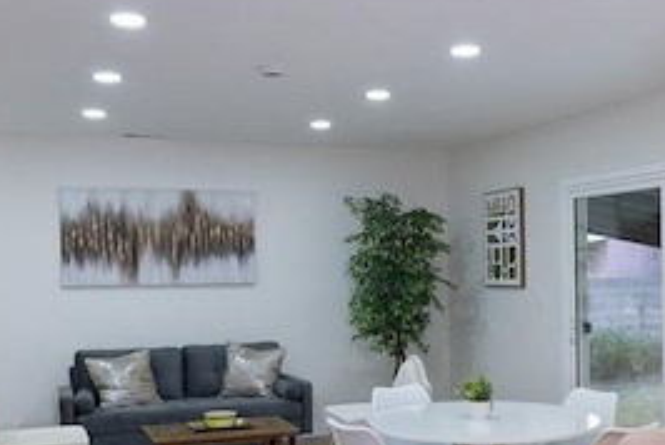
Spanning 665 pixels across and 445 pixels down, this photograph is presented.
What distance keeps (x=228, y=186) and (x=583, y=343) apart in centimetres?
311

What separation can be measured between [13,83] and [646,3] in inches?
132

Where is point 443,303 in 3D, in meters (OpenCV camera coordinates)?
(1.00, 0.73, 7.70)

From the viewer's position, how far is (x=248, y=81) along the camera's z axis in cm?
490

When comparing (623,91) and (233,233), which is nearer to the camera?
(623,91)

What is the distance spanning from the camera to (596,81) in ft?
15.8

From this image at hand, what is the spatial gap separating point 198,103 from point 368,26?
1.98 m

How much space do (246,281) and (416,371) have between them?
214 centimetres

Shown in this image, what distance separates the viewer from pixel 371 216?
695 cm

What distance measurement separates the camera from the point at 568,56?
4286 mm

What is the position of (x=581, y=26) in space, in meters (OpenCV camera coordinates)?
(1.08, -0.84, 3.77)

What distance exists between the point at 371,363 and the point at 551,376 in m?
1.88

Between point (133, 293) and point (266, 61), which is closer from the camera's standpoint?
point (266, 61)

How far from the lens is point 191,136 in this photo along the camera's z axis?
679 cm

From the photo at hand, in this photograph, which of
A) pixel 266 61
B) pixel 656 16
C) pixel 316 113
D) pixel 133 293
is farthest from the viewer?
pixel 133 293

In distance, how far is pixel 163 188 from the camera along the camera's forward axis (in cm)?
709

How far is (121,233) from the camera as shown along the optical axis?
6968mm

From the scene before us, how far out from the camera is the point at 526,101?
213 inches

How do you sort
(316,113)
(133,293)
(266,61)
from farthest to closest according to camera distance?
(133,293), (316,113), (266,61)

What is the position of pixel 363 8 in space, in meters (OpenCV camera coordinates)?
(0.14, -0.85, 3.58)

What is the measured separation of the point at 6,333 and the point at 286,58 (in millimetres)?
3566

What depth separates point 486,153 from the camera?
7.12 m
